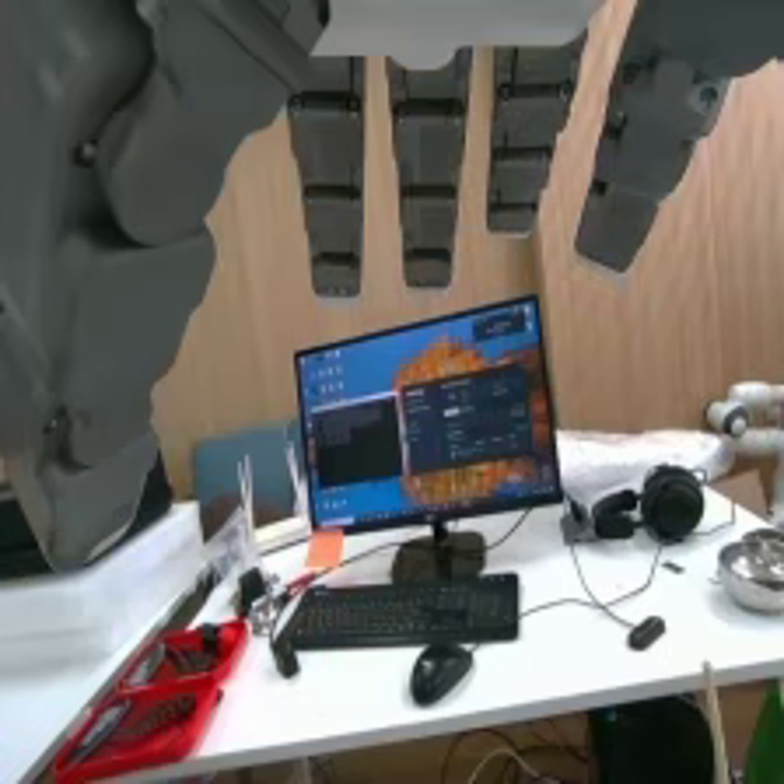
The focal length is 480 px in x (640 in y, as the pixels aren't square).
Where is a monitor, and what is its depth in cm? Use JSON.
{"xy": [435, 421], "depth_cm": 103.1}
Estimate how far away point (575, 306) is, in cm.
245.4
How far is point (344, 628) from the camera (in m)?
0.88
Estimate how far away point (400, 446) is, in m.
1.05
